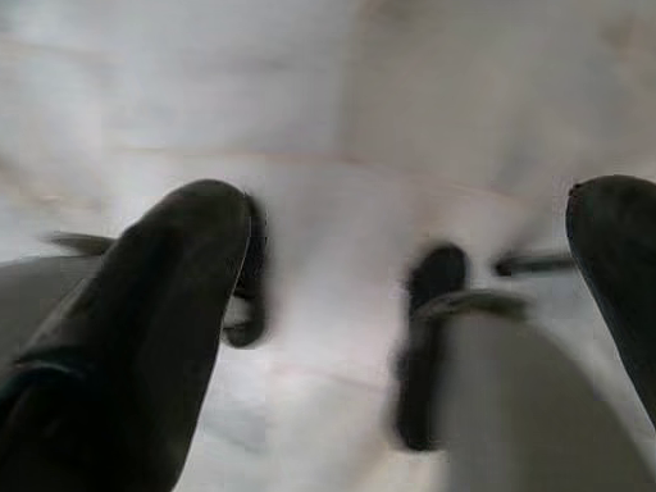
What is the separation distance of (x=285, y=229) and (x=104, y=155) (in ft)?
0.78

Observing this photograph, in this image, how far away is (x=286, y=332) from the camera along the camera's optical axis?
64.9 centimetres

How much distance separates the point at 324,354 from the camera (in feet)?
2.13

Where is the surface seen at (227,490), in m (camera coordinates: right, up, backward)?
(-0.134, -0.326, -0.696)

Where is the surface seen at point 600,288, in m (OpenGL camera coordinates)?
(0.048, -0.008, -0.090)

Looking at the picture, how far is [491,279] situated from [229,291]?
0.56 m

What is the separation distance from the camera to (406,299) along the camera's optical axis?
0.62 meters

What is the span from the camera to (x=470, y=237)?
613mm

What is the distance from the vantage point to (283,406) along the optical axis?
0.67 m

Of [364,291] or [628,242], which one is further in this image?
[364,291]

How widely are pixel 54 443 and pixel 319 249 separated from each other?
0.57 metres

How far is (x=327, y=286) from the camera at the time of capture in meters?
0.64

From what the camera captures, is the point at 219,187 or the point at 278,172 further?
the point at 278,172

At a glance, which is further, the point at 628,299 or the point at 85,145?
the point at 85,145

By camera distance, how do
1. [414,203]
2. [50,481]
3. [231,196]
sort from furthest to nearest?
[414,203] → [231,196] → [50,481]

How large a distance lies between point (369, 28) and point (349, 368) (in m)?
0.41

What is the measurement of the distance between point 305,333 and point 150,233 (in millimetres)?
584

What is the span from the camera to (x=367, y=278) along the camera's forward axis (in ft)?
2.07

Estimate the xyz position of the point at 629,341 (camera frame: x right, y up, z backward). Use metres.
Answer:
(0.049, -0.015, -0.082)

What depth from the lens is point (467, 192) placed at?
60.5 centimetres

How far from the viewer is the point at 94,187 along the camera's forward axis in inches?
25.60

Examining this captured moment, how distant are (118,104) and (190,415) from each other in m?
0.63

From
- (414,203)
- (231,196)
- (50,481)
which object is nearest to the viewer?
(50,481)
